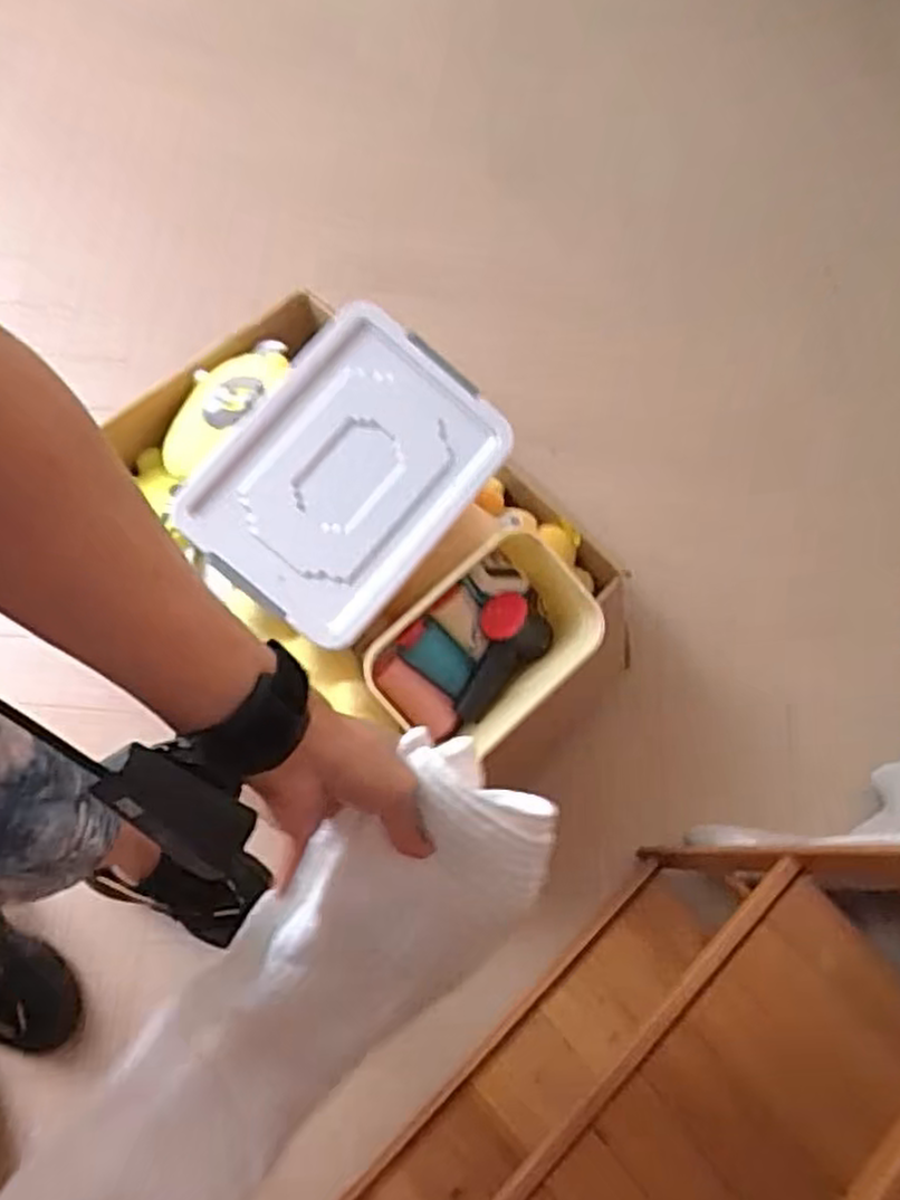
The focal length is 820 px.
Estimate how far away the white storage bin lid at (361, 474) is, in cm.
88.2
